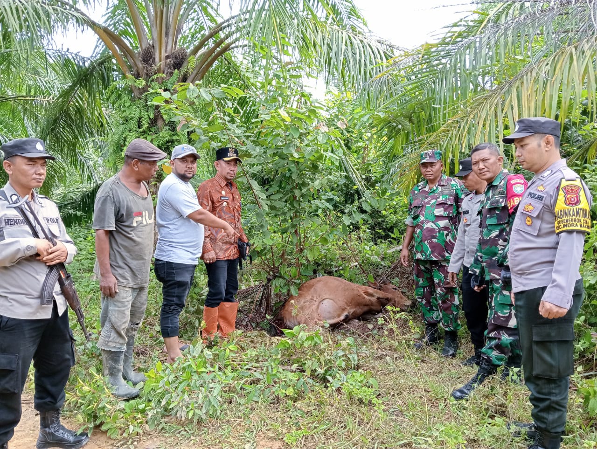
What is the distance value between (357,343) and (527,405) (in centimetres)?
163

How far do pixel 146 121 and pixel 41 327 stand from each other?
3.54 metres

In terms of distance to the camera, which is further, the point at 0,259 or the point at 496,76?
the point at 496,76

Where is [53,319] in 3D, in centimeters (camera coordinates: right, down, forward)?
(-143, 56, 257)

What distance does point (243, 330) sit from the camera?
4.32m

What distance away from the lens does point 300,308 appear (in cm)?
448

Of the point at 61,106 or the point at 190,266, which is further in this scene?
the point at 61,106

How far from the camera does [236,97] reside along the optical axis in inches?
166

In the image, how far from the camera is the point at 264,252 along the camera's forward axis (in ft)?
15.2

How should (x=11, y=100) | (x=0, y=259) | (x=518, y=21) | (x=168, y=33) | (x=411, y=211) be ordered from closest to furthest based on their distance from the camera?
(x=0, y=259)
(x=518, y=21)
(x=411, y=211)
(x=168, y=33)
(x=11, y=100)

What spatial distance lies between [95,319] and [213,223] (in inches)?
81.2

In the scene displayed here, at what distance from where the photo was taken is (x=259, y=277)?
207 inches

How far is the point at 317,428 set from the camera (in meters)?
2.81

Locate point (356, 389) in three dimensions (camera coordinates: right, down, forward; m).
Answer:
(0.40, 1.16, 3.08)

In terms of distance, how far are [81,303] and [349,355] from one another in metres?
3.59

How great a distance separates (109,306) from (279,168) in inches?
80.3

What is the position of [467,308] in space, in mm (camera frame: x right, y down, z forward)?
(1445, 717, 3748)

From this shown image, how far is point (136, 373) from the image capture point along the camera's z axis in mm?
3535

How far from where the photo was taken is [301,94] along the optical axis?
4.30 m

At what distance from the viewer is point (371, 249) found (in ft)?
19.3

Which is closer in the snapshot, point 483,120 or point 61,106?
point 483,120

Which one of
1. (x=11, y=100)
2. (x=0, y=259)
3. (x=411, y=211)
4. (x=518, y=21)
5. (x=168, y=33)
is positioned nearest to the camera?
(x=0, y=259)

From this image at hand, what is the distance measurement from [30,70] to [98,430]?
614cm
